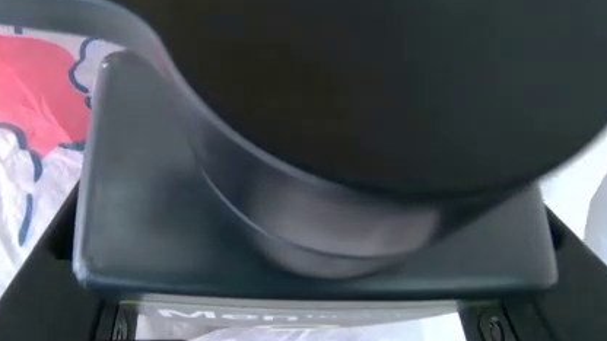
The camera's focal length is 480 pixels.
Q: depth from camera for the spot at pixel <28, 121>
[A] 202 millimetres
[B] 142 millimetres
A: B
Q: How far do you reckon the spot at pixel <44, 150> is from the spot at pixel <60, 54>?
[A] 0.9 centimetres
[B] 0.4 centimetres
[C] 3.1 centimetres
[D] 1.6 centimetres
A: C
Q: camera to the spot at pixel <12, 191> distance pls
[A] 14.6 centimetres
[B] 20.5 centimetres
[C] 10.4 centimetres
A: A
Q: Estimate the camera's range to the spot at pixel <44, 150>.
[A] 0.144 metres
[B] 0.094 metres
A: A
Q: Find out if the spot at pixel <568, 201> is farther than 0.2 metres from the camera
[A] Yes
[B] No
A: B
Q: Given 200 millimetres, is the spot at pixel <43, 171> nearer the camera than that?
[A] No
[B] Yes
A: B
